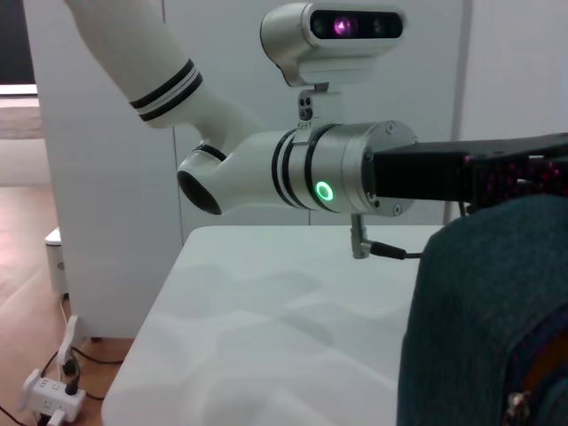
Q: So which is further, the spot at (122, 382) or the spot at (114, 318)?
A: the spot at (114, 318)
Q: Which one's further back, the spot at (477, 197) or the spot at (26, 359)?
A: the spot at (26, 359)
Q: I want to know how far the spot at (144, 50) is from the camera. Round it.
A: 0.4 metres
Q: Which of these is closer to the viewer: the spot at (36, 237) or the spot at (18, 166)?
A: the spot at (36, 237)
